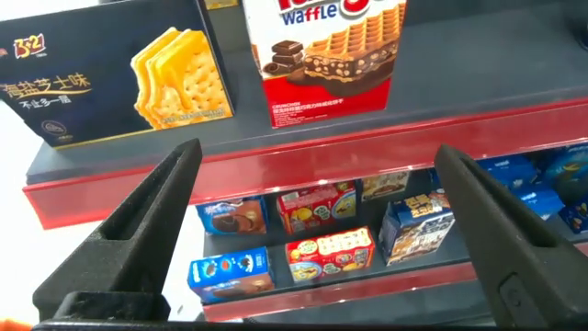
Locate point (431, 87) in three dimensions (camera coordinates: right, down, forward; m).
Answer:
(0.117, -0.068, 0.254)

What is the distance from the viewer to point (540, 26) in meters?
0.307

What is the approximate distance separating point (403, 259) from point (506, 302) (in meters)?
0.494

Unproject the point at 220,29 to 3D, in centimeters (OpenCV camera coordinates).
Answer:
(-8.2, -15.5, 33.5)

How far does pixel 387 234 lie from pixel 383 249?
47 millimetres

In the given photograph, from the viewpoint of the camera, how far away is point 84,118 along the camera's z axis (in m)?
0.226

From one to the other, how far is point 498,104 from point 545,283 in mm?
215

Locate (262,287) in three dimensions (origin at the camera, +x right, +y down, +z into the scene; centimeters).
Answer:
(-5.2, 19.9, 50.2)

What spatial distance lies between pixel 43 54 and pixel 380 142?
0.237 meters

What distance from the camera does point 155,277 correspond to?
88mm

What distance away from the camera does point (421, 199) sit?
47.0cm

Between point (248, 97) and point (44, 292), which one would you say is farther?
point (248, 97)

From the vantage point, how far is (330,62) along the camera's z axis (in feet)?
0.659

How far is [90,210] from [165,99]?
0.360 ft

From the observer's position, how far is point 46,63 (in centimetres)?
19.3

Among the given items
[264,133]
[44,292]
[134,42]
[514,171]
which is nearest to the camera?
[44,292]

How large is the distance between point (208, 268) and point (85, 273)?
43.4cm

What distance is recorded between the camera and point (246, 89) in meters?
0.269

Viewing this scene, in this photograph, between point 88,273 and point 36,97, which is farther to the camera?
point 36,97

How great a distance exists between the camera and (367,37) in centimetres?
19.2

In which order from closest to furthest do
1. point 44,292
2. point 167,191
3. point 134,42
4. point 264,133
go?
point 44,292 < point 167,191 < point 134,42 < point 264,133

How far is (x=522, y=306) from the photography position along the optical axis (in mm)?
77

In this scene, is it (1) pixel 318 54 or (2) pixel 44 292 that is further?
(1) pixel 318 54
